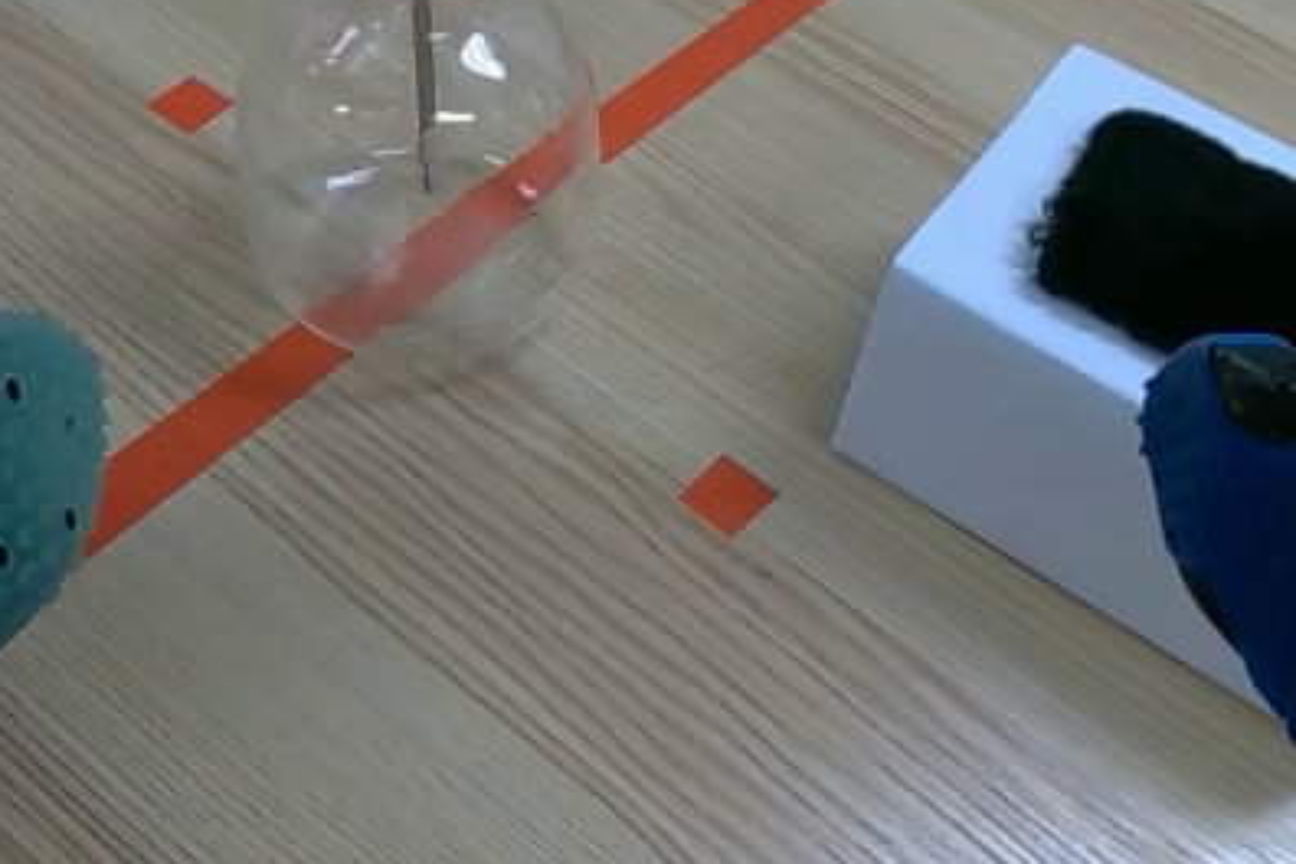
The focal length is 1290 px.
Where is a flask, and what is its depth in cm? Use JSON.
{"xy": [417, 99], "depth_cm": 29.2}
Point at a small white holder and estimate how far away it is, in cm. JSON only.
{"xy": [993, 404], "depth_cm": 30.3}
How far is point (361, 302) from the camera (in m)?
0.323
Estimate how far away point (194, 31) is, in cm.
42.6
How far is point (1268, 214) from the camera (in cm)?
31.0
